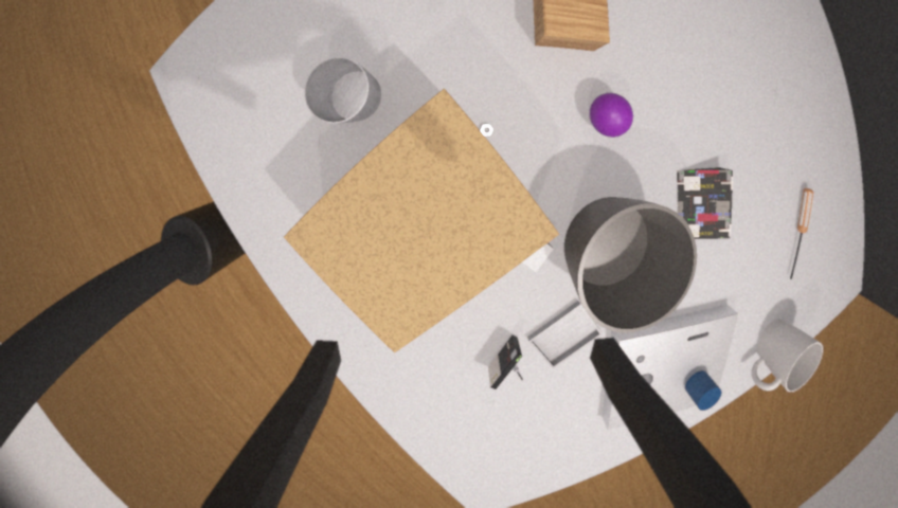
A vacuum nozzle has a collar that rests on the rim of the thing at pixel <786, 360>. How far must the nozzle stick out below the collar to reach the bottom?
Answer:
about 8.1 centimetres
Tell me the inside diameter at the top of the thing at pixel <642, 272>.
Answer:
about 11.3 centimetres
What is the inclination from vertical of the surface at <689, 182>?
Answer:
about 69°
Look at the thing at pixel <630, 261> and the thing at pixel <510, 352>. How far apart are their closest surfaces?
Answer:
about 8.7 centimetres
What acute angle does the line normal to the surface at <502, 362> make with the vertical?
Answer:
about 89°
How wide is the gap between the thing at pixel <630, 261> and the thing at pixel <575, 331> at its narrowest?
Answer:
about 1.8 centimetres
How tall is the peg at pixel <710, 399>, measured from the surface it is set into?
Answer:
about 3.9 centimetres
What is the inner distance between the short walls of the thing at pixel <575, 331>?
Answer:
about 6.7 centimetres
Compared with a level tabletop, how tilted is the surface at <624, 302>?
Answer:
about 82°
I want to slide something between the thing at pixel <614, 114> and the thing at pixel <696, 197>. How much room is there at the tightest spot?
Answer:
about 8.6 centimetres
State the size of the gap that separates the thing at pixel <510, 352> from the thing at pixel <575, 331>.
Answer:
about 1.1 centimetres
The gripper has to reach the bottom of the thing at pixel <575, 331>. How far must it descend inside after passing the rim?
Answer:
about 0.8 centimetres
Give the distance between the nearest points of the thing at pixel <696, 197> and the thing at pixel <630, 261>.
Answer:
about 3.7 centimetres
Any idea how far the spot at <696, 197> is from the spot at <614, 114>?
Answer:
about 14.9 centimetres
